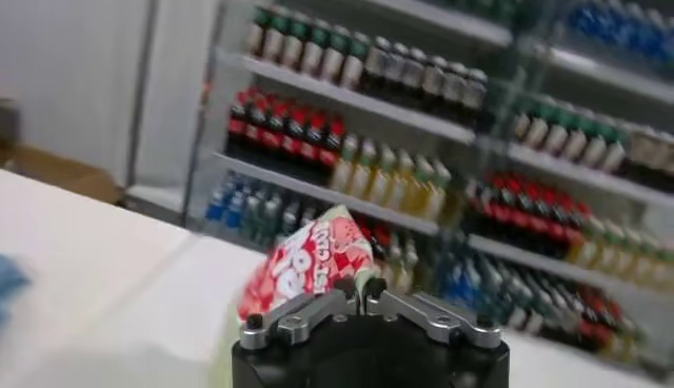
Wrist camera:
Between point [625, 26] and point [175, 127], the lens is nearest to point [625, 26].
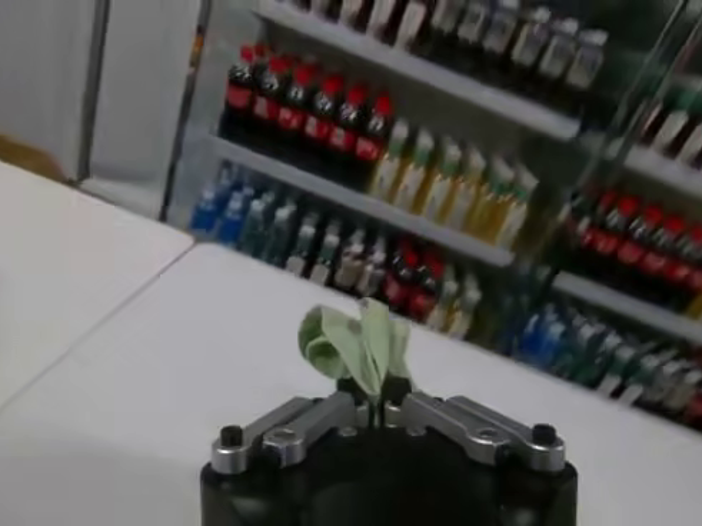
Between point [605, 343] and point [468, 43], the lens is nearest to point [468, 43].
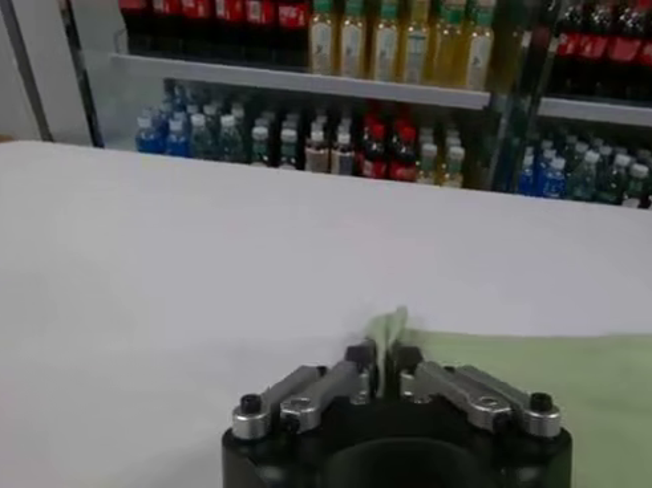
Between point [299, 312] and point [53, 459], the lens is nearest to point [53, 459].
